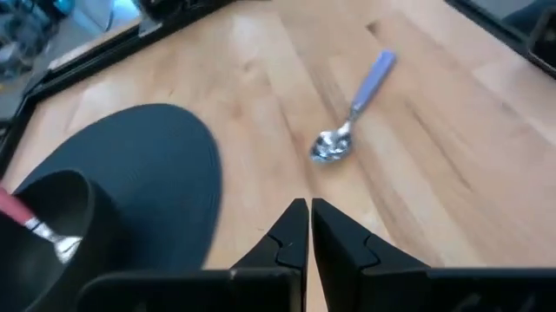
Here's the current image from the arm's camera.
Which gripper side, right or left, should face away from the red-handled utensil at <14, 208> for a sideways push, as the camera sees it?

Right

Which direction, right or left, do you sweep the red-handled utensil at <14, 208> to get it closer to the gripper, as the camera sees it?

Right

